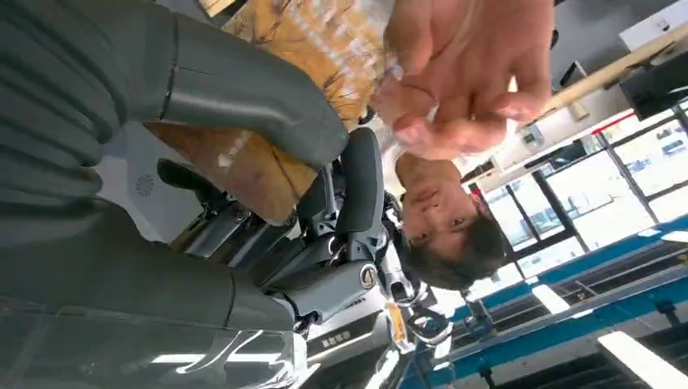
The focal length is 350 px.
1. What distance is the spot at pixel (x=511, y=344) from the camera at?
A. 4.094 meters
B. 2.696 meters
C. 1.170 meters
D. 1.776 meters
A
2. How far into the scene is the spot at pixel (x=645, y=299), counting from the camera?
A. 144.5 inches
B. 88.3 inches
A
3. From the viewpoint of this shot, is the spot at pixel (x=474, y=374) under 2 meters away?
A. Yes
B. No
B
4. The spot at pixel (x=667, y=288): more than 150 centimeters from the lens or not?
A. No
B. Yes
B
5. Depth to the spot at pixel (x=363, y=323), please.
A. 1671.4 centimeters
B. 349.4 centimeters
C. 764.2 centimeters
C
